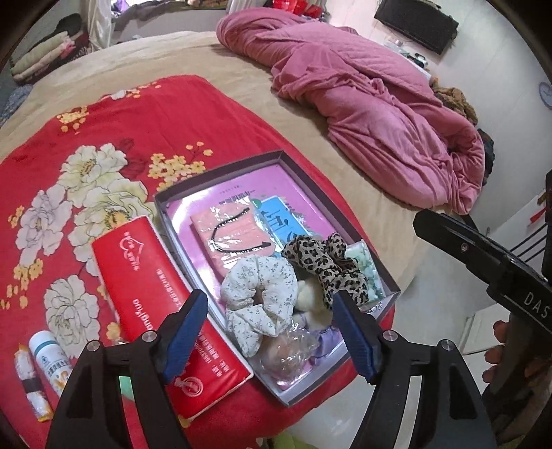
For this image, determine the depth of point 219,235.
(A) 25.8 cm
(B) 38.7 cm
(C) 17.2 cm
A
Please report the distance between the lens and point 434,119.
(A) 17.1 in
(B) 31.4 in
A
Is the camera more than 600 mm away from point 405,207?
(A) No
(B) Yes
A
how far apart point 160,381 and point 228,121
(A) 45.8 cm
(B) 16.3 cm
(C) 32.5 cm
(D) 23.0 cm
A
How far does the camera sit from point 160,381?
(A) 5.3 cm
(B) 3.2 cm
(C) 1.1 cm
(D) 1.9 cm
A
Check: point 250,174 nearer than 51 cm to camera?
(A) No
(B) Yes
B
